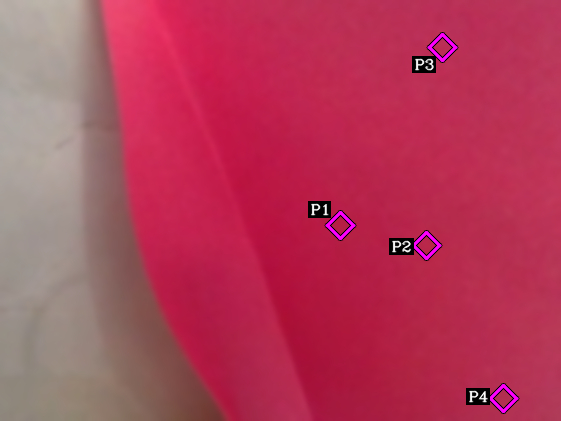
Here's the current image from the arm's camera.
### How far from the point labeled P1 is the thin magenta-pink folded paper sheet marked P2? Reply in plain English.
About 17 millimeters.

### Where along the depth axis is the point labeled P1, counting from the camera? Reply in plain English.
I'd estimate 101 millimeters.

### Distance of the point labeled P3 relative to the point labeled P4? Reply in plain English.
Looks like 67 millimeters.

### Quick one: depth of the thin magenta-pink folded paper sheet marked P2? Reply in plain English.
Approximately 103 millimeters.

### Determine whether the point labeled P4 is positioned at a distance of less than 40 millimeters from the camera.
no

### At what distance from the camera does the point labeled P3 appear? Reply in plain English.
Depth: 100 millimeters.

